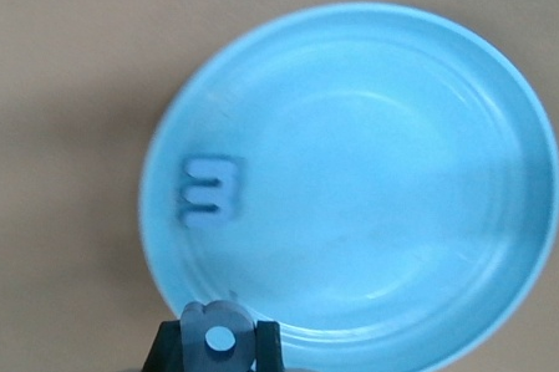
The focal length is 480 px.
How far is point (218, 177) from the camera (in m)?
0.237
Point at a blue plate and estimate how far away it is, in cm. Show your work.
Pixel: (351, 177)
Edge pixels: (174, 102), (538, 272)
Size in pixels = sqrt((538 - 174)^2 + (272 - 102)^2) = 402 px
True size: about 19.2 cm
Depth = focal length * true size / size in pixels = 480 * 19.2 / 402 = 22.9 cm
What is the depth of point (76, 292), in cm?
26.7
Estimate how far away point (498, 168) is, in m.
0.234
